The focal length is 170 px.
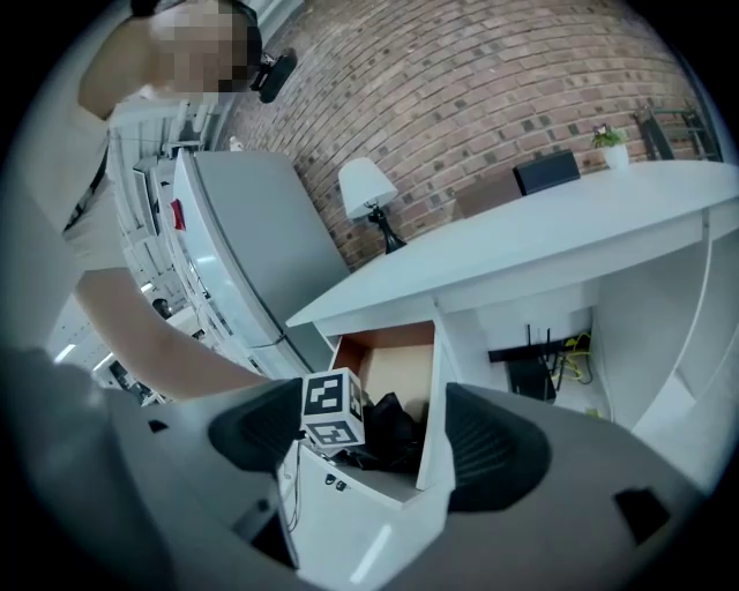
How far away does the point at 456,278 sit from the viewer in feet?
0.56

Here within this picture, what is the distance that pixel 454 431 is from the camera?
0.07 m

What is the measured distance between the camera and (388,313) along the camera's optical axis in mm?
307

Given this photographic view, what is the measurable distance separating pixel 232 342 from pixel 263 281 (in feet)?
1.85

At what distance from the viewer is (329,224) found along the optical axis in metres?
0.91

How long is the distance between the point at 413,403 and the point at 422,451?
13.1 centimetres

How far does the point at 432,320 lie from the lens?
273 millimetres

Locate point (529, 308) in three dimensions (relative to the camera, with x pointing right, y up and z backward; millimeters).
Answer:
(617, -52, -543)

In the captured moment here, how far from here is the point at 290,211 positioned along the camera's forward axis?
69.7cm

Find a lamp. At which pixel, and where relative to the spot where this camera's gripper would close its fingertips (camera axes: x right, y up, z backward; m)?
(366, 191), offset (-0.009, 0.400, -0.421)

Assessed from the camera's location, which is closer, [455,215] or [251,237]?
[251,237]

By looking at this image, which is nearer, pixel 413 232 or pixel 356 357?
pixel 356 357

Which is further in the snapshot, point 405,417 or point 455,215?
point 455,215

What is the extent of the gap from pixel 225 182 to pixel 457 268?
0.81m

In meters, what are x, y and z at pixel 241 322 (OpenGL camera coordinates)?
(-0.515, -0.108, -0.595)

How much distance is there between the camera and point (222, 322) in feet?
2.54

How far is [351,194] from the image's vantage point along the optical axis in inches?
21.70

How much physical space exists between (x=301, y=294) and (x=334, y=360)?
32.9 centimetres
